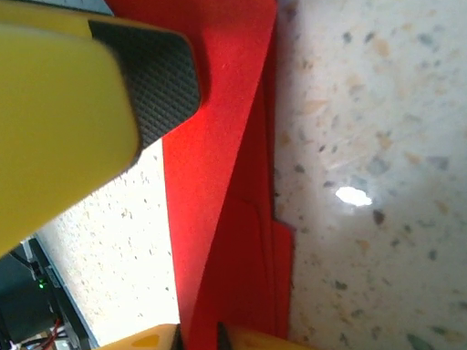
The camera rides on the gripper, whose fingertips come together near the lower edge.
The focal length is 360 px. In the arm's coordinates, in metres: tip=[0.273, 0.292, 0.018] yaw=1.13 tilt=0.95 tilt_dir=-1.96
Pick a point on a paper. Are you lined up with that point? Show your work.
Paper: pixel (223, 168)
Spot straight below the gripper: (200, 341)
Error right in the picture ≈ -0.001 m
Error up in the picture ≈ 0.047 m
Picture right, in the arm's axes = (cos(yaw), sin(yaw)) = (cos(1.13), sin(1.13)) = (0.427, 0.904)
Picture up, in the arm's axes = (-sin(yaw), cos(yaw)) = (-0.904, 0.427)
Move = error right * picture right + error up * picture up = -0.001 * (0.427, 0.904) + 0.047 * (-0.904, 0.427) = (-0.043, 0.019) m
New position = tip + move = (0.273, 0.292) + (-0.043, 0.019) = (0.230, 0.311) m
Distance to move = sqrt((-0.043)^2 + 0.019^2) = 0.047 m
Lined up (within 0.02 m)? 0.047 >= 0.02, so no
